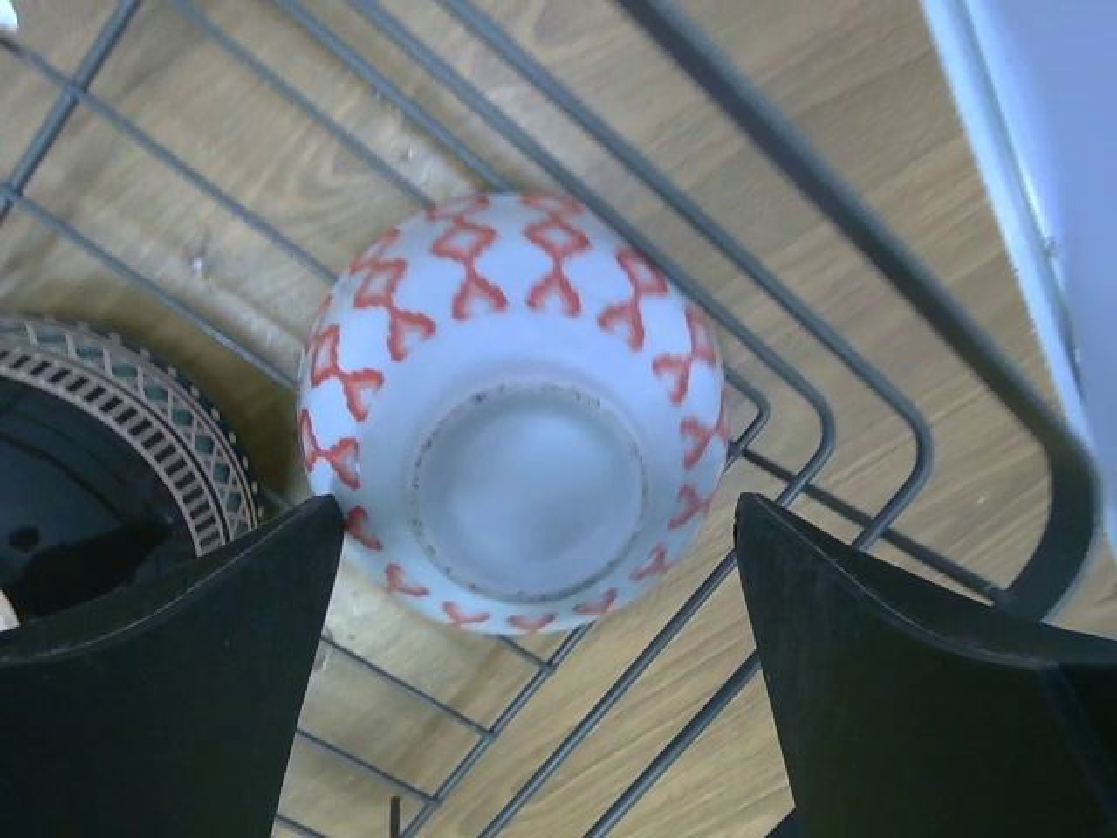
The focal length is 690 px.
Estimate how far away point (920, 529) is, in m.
0.25
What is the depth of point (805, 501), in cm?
24.2
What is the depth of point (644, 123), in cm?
20.0
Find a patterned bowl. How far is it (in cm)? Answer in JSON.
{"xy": [513, 432], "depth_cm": 14.1}
